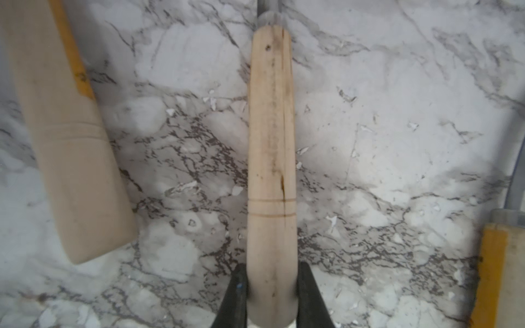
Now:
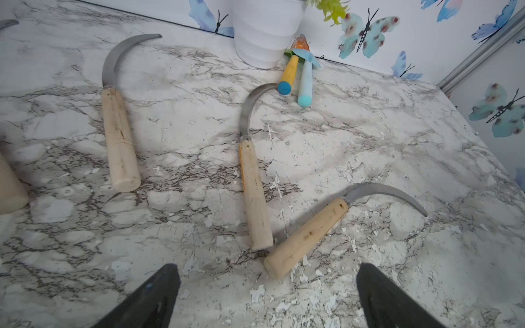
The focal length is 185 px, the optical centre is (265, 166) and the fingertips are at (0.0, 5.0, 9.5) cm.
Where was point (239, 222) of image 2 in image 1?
out of view
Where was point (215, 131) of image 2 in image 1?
[449, 161]
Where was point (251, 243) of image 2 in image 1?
out of view
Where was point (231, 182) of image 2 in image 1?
[444, 293]
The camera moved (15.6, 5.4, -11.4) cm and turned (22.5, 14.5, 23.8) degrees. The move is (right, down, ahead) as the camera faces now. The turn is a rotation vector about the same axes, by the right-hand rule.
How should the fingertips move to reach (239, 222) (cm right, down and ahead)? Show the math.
In image 1: out of view, so can't triangulate
Depth ≈ 20.9 cm
Right of the camera ≈ -2.9 cm
Down from the camera ≈ 5.9 cm
Offset = (right, down, depth) − fingertips = (-2.9, 5.9, 20.9) − (0.0, 5.0, 9.5) = (-2.9, 0.9, 11.4) cm
Between the fingers? no
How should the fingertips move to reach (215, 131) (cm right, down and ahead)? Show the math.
In image 1: (449, 161)
Lens distortion: small
With the camera's turn undone = (449, 161) rotated by (-22.5, -14.5, -23.8) degrees = (373, 175)
Parallax in x = 373 − 215 = 158 px
Pixels from centre = 373 − 265 = 108 px
Depth = (focal length × move right − pixels from centre × move ahead) / parallax = (185 × 15.6 − 108 × (-11.4)) / 158 = (2886 − (-1231.2)) / 158 = 4117.2 / 158 = 26.1 cm
Right of the camera ≈ -7.0 cm
Down from the camera ≈ -4.7 cm
Offset = (right, down, depth) − fingertips = (-7.0, -4.7, 26.1) − (0.0, 5.0, 9.5) = (-7.0, -9.7, 16.6) cm
Between the fingers? no
